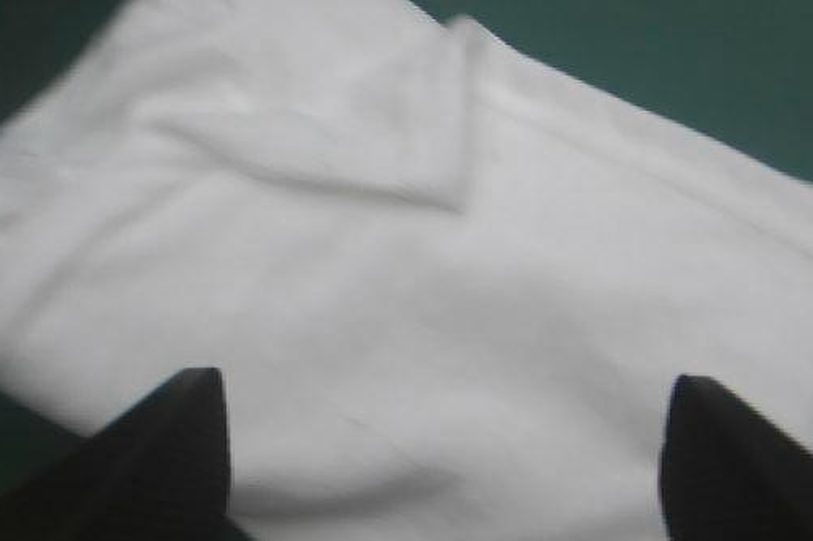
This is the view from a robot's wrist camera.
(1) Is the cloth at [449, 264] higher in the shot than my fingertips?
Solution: yes
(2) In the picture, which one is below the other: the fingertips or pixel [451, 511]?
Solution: pixel [451, 511]
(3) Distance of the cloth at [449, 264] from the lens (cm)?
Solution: 26.3
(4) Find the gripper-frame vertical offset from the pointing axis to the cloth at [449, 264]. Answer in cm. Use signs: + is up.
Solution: -3.4
